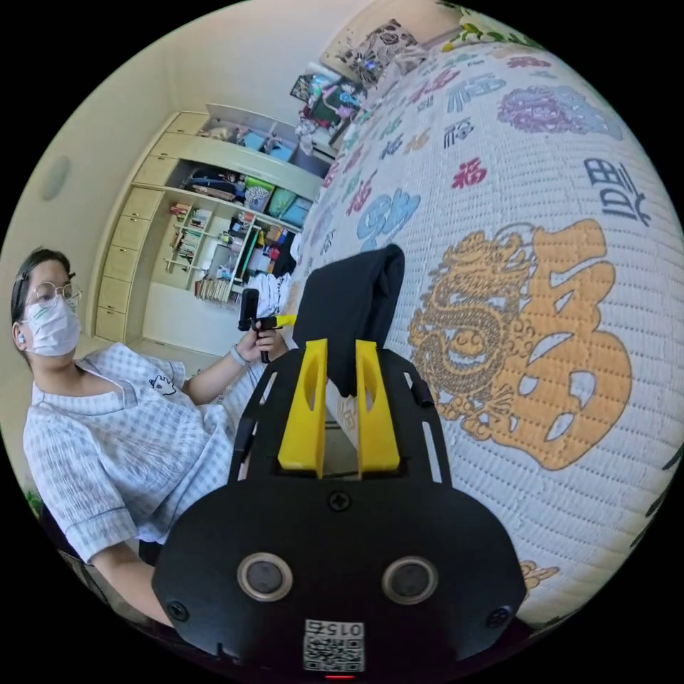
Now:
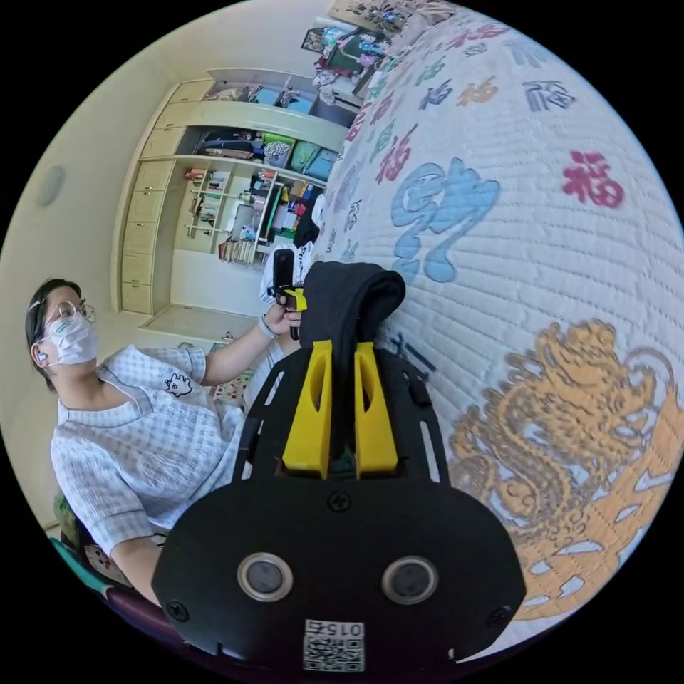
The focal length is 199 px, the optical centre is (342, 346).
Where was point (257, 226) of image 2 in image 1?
[233, 266]
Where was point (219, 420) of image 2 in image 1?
[202, 418]
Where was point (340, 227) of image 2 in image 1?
[316, 254]
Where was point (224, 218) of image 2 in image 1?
[202, 256]
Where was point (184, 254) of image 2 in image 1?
[161, 288]
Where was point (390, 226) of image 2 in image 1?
[356, 240]
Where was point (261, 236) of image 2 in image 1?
[236, 276]
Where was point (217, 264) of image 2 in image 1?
[192, 301]
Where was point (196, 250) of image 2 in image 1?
[172, 285]
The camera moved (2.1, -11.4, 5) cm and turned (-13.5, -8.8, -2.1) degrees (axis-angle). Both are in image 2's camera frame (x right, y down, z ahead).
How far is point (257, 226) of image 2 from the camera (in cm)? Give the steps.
Match in image 1: (233, 266)
Lens distortion: too large to triangulate
Estimated depth ≈ 202.5 cm
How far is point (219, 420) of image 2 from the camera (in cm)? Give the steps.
Match in image 1: (202, 418)
Lens distortion: too large to triangulate
Estimated depth ≈ 37.0 cm
